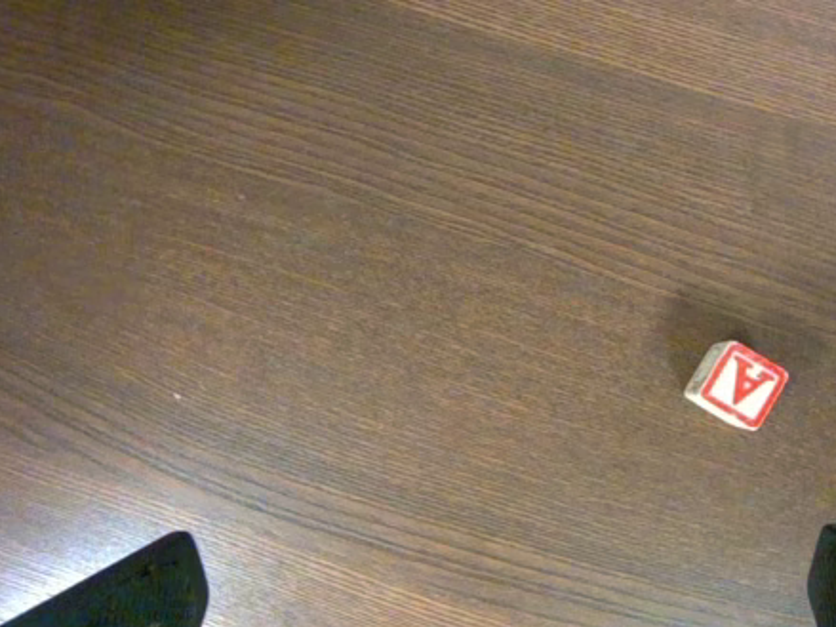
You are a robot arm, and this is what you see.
The true width of the cube located at <736, 384> is 3.5 cm.
